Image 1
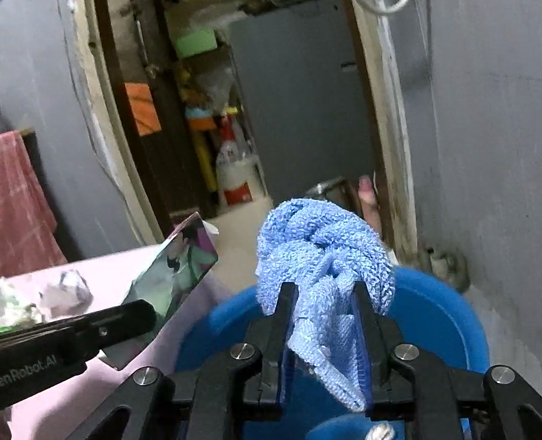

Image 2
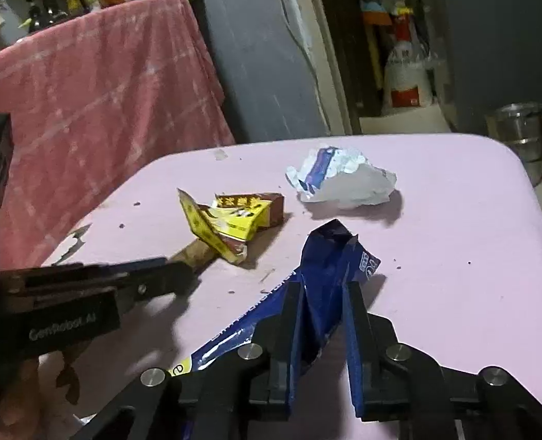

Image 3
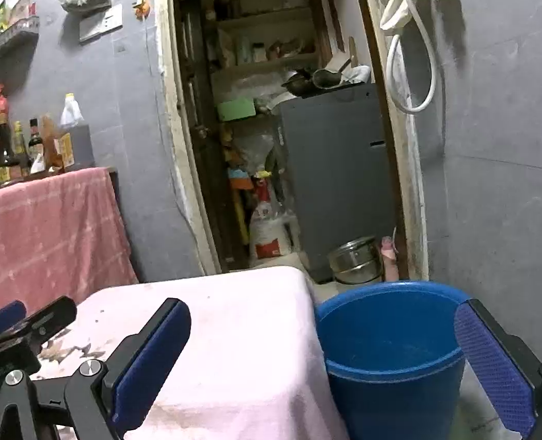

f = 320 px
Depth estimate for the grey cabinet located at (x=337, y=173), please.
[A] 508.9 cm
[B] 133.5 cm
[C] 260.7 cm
[B] 133.5 cm
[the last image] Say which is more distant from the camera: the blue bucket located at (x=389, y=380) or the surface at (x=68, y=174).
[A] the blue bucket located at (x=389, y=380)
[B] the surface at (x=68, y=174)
[B] the surface at (x=68, y=174)
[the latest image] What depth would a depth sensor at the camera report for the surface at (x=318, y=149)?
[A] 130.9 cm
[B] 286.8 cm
[A] 130.9 cm
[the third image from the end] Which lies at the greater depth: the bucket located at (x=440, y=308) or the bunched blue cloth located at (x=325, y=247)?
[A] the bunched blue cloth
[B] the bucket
[B] the bucket
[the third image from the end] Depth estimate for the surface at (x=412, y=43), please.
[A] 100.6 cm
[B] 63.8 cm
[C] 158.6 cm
[B] 63.8 cm
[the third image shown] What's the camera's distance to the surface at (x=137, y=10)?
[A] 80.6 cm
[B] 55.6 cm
[A] 80.6 cm
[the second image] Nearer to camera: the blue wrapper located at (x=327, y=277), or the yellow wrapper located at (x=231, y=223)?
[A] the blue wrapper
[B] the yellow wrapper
[A] the blue wrapper
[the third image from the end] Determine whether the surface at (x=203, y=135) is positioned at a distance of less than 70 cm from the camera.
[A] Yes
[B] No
[B] No
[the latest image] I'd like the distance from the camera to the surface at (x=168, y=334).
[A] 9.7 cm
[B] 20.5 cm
[A] 9.7 cm
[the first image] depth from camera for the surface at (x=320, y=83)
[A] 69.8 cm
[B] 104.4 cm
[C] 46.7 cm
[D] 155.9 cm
[B] 104.4 cm
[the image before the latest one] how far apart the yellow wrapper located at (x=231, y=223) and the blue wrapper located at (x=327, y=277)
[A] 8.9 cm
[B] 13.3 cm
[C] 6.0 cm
[A] 8.9 cm
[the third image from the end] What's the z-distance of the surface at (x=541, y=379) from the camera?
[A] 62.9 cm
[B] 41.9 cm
[B] 41.9 cm
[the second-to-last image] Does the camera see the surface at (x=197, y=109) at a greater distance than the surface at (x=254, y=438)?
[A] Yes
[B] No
[A] Yes
